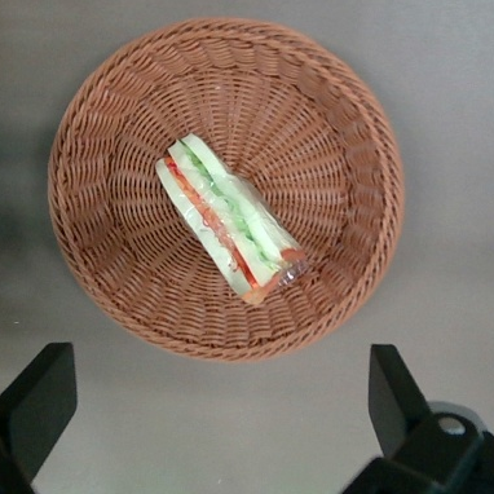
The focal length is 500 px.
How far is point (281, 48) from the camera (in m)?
0.38
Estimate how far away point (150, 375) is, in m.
0.52
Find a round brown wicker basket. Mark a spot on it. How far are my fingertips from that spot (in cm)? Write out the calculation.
Where the fingertips would meet: pixel (226, 351), depth ≈ 16.3 cm
Round brown wicker basket: pixel (105, 260), depth ≈ 45.1 cm
Ahead = object depth − fingertip depth = 45.1 − 16.3 = 28.8 cm
Right of the fingertips ≈ -13.0 cm
Down from the fingertips ≈ 1.1 cm
Distance = √(ahead² + right² + down²) = √(28.8² + (-13.0)² + 1.1²) = 31.6 cm
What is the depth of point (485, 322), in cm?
49.7
